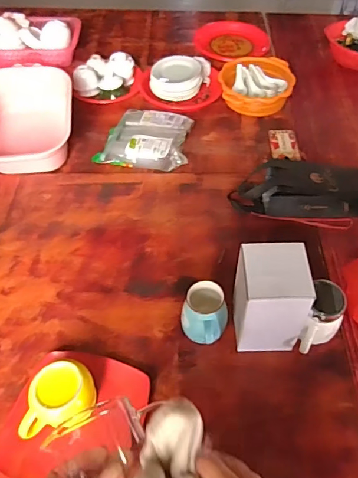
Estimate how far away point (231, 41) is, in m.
1.462
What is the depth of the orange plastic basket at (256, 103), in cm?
128.9
